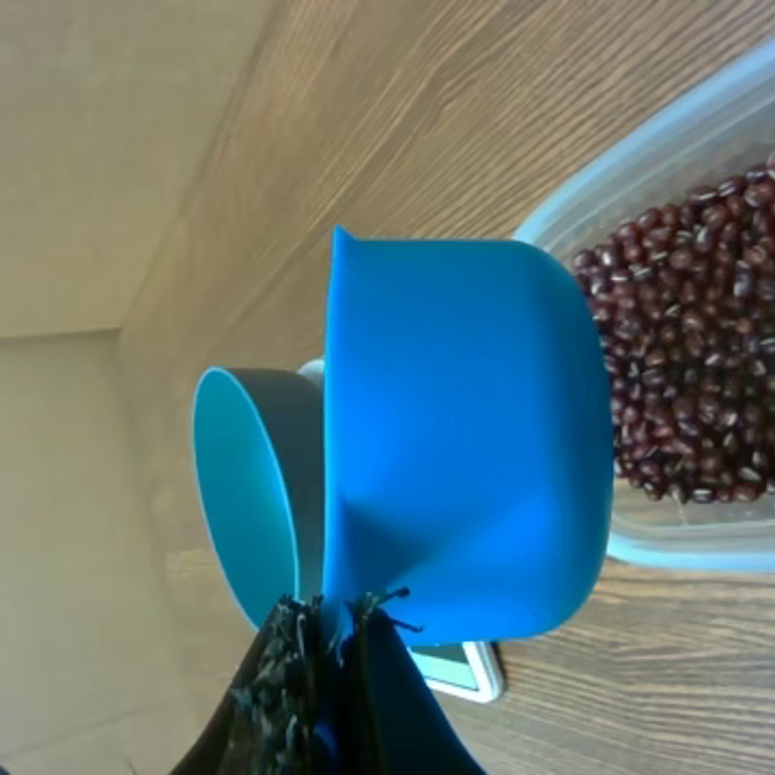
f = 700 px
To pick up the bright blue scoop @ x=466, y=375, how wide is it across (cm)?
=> Around 4.6 cm across.
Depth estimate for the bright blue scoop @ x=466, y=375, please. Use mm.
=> It's roughly 109 mm from the lens.
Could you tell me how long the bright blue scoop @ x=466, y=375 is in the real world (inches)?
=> It's 2.7 in long.
